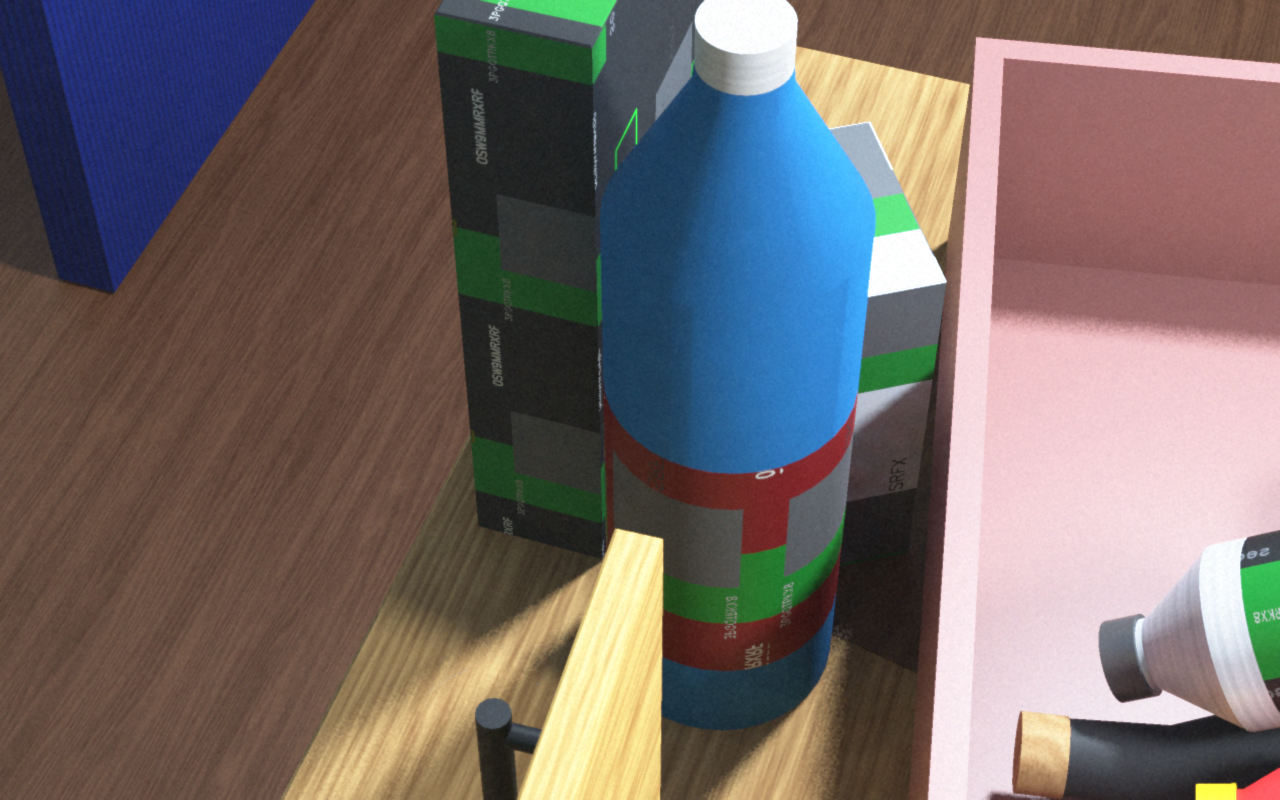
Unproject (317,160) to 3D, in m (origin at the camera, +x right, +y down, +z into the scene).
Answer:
(-0.304, -0.225, 2.151)

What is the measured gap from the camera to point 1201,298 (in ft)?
3.355

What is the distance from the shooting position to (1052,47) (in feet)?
3.138

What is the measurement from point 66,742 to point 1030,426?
0.995 meters

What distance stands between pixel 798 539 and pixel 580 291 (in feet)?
0.385

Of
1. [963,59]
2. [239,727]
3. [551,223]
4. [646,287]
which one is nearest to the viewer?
[646,287]

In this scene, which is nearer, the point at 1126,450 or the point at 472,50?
the point at 472,50

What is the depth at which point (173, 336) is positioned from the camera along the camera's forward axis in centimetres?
200.2

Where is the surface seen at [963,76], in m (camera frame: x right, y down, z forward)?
(0.316, -0.316, 2.229)

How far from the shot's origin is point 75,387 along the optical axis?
6.440 feet

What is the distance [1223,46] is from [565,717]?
1814 millimetres

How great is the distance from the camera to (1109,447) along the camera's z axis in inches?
38.00

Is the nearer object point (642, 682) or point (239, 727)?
point (642, 682)

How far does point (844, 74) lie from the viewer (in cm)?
112.8

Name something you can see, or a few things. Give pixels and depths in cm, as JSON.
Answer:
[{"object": "box", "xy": [538, 233], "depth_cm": 79.9}]

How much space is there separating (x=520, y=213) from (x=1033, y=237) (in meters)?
0.319

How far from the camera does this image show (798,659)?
2.813 feet

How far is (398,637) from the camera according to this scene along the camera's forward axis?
905 millimetres
